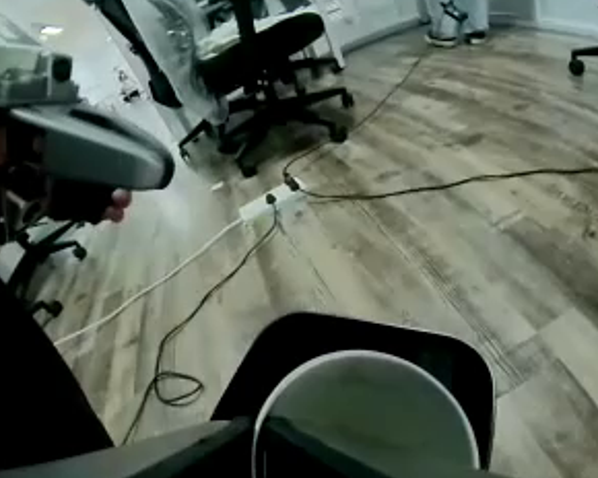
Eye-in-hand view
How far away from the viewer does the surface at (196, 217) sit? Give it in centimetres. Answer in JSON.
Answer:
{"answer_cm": 114.2}
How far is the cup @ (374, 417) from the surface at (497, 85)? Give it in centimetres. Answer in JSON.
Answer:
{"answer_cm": 147.4}
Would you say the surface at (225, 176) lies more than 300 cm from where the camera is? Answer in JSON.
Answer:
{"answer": false}
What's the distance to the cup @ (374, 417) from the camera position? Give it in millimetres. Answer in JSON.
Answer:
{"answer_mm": 122}
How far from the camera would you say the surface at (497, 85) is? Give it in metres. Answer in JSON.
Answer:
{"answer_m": 1.146}
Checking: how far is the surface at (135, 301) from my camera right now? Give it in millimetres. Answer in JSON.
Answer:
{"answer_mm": 887}
